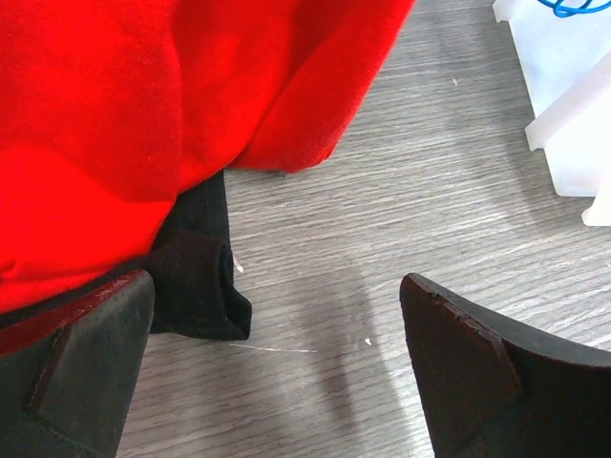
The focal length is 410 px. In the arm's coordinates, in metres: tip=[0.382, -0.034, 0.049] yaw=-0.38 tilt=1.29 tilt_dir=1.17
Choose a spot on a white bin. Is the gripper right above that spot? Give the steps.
White bin: pixel (605, 57)
Going straight down, the gripper lands at: (272, 304)
Gap right in the image ≈ 0.137 m
Gap up in the image ≈ 0.093 m
Image right, in the arm's axes = (cos(yaw), sin(yaw)) = (cos(-0.38), sin(-0.38)) = (0.929, -0.371)
Image up, in the arm's axes = (-sin(yaw), cos(yaw)) = (0.371, 0.929)
Move = gap right * image right + gap up * image up = 0.137 * (0.929, -0.371) + 0.093 * (0.371, 0.929) = (0.162, 0.036) m
Goal = tip + move = (0.382, -0.034) + (0.162, 0.036) = (0.544, 0.002) m
Length of the move = sqrt(0.162^2 + 0.036^2) = 0.166 m
Lined up (within 0.02 m)? 0.166 >= 0.02, so no
